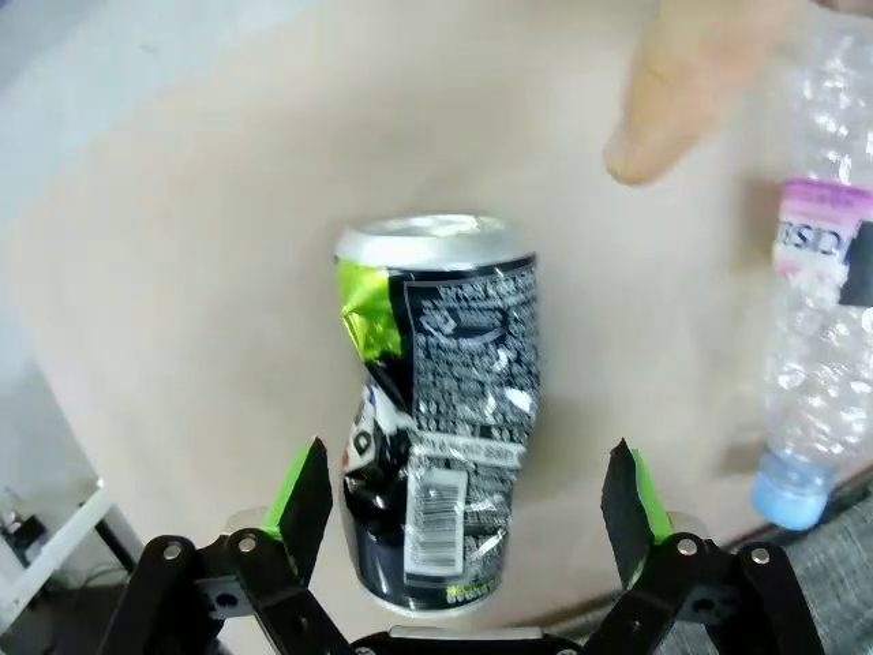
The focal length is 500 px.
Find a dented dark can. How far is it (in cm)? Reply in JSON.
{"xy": [439, 449], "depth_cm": 12.3}
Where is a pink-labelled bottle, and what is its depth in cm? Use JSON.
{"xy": [819, 343], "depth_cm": 12.1}
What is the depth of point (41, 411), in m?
1.139
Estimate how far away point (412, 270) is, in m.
0.110
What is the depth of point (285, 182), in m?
0.147
